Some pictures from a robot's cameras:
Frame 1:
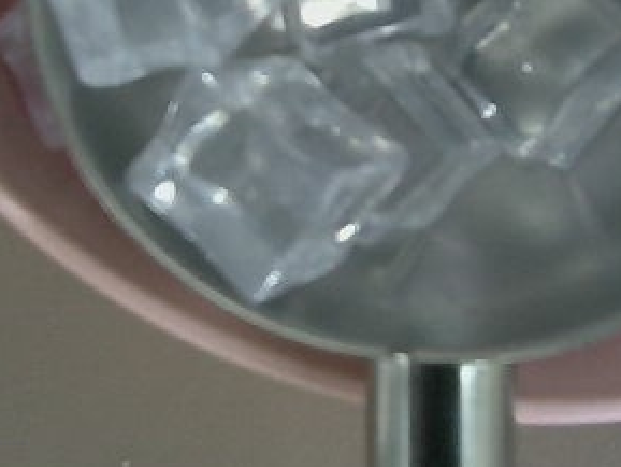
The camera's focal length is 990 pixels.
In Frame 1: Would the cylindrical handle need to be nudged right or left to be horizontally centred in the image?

Left

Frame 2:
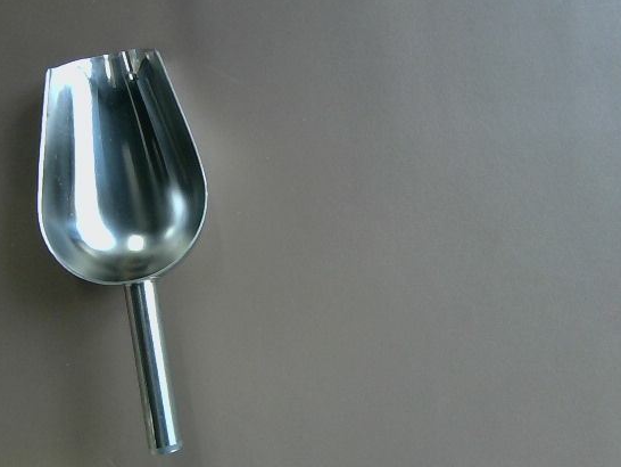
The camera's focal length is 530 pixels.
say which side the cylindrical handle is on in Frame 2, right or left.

Left

